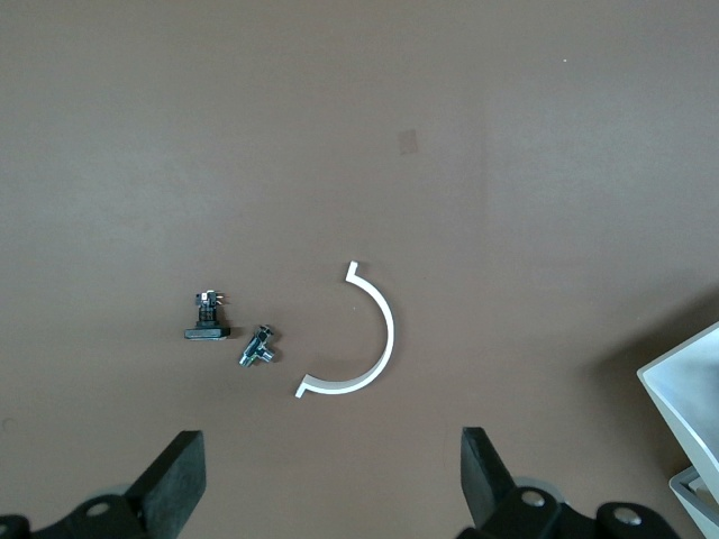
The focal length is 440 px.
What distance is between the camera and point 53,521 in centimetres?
63.6

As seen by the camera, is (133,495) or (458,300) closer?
(133,495)

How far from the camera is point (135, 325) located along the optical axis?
59.8 centimetres

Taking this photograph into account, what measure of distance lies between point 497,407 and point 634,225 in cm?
29.3

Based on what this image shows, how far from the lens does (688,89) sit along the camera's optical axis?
1.727 feet

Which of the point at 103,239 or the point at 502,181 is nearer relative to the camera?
the point at 502,181

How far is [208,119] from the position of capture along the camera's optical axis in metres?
0.563

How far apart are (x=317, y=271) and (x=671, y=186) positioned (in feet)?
1.508

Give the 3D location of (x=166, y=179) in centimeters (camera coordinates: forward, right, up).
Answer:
(57.4, -26.0, 12.6)

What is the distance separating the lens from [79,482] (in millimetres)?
628

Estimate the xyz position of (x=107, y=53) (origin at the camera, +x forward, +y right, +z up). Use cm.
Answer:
(56.1, -33.3, 28.8)

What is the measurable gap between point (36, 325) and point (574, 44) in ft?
2.638

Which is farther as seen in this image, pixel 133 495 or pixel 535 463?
pixel 535 463

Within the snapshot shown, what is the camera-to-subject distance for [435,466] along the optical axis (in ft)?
1.952

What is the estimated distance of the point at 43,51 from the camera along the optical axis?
1.854 feet

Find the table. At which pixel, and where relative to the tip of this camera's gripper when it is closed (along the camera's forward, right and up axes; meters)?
(331, 472), offset (0.440, -0.033, -0.214)

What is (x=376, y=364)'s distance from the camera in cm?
58.3

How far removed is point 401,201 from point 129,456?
526mm
